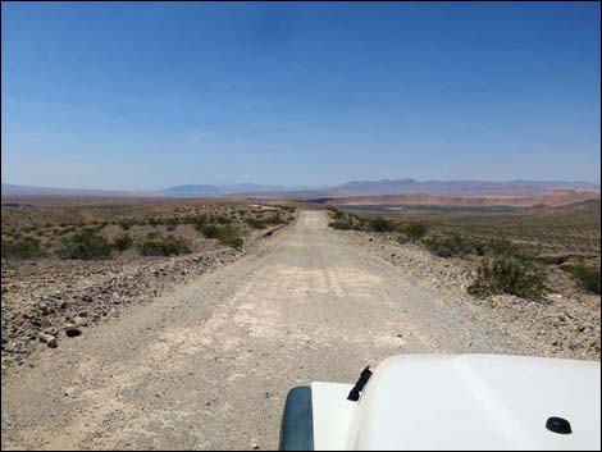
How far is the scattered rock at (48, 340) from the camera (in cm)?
656.6
